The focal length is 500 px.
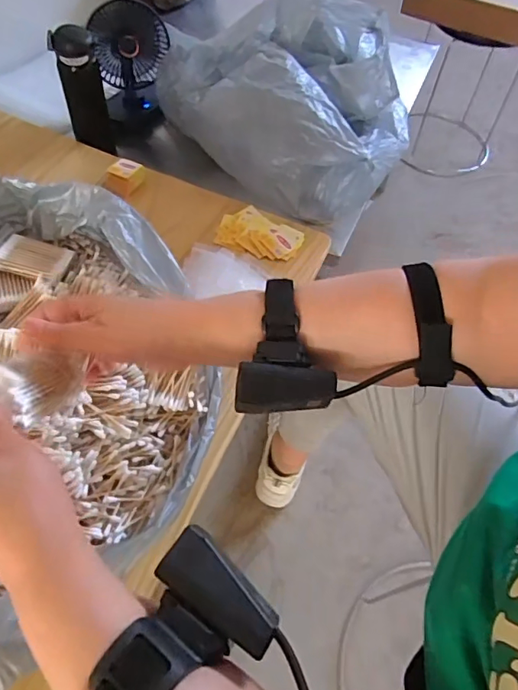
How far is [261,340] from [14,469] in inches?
6.93

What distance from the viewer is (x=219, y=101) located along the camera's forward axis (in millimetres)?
729

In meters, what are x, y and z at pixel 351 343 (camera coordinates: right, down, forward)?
(0.068, -0.004, 0.365)

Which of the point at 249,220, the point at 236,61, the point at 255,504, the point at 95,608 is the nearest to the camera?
the point at 95,608

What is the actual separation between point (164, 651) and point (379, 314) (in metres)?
0.236

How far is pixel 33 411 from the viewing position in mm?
354

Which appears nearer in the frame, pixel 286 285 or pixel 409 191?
pixel 286 285

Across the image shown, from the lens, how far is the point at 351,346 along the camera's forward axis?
1.201ft

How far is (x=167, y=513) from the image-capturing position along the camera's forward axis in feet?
1.530

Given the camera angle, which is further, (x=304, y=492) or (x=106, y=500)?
(x=304, y=492)

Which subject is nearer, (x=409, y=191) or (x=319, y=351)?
(x=319, y=351)

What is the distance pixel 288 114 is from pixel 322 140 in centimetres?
6.8

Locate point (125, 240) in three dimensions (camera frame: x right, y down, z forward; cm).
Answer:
(-14.2, -11.6, 52.1)

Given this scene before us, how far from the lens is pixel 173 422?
530 mm

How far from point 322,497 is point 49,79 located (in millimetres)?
985

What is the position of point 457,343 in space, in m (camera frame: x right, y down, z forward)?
(0.141, -0.004, 0.356)

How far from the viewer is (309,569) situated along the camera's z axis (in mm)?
968

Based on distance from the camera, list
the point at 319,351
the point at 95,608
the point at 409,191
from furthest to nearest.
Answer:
1. the point at 409,191
2. the point at 319,351
3. the point at 95,608

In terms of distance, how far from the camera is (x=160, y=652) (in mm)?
260

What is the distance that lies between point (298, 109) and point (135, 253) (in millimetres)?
359

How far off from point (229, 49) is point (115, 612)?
3.003 ft

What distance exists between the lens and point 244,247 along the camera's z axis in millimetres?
711

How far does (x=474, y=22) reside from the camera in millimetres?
1270
